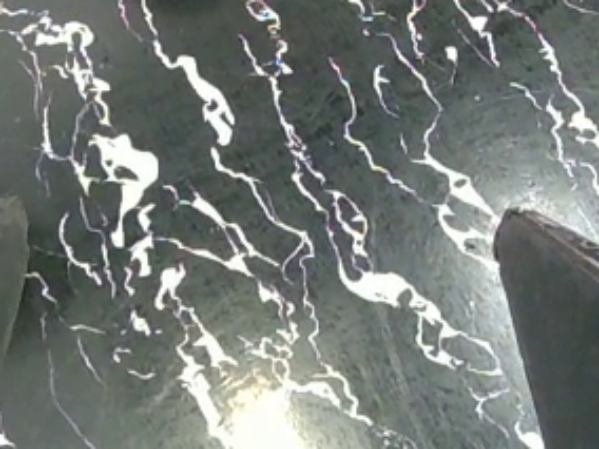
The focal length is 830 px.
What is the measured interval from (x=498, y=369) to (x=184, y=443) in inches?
6.04

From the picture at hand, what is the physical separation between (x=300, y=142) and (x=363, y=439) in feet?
0.477

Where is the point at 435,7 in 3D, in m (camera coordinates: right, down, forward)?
(0.070, -0.112, 0.414)

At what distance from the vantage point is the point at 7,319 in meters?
0.144

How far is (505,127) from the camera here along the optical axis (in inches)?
16.02

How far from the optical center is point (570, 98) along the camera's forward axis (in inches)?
15.96

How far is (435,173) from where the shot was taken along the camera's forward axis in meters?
0.408

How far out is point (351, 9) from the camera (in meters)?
0.417

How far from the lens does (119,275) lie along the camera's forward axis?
0.417 m

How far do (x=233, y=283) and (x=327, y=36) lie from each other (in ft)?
0.440

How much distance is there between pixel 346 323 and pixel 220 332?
6.2cm

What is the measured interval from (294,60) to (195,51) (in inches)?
2.06

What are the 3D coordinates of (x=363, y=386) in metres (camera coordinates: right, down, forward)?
(0.030, 0.076, 0.403)

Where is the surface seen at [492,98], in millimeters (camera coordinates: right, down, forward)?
(96, -63, 409)

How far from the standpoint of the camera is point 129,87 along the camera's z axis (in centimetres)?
42.4

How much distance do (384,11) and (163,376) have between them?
214 millimetres

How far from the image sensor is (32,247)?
0.421 meters

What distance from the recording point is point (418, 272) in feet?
1.330
